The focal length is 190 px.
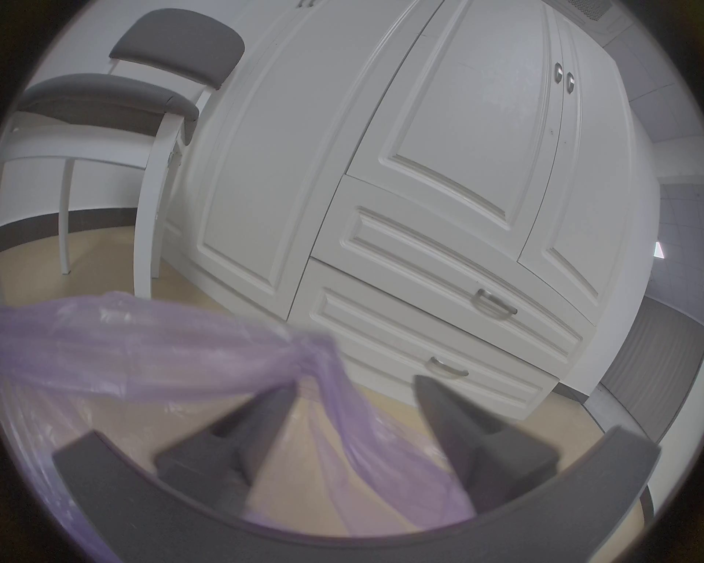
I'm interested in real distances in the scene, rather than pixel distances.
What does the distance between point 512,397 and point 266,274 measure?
751mm

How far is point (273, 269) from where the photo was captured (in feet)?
1.409

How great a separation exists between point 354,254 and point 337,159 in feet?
0.655

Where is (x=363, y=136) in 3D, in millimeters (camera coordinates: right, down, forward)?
(25, -297, 329)

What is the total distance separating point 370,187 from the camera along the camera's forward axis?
34.5 cm

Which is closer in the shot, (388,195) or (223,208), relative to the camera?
(388,195)

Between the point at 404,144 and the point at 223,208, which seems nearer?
the point at 404,144

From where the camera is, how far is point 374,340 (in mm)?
424

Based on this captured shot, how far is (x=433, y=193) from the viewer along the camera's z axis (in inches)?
12.87

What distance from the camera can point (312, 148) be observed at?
13.72 inches

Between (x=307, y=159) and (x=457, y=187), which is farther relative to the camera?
(x=307, y=159)

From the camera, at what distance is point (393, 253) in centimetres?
36.5

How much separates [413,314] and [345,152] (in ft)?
1.186

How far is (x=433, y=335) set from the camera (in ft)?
1.282

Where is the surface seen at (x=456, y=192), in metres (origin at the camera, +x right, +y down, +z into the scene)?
(0.202, -0.174, 0.320)

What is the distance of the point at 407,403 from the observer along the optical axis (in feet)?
1.501

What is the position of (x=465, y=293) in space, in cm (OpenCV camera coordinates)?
(23.1, 2.4, 35.2)

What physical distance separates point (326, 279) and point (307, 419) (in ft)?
0.967

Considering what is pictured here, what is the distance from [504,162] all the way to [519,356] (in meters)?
0.443

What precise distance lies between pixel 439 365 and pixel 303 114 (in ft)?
2.135

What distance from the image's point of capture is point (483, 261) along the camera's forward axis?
1.087 feet
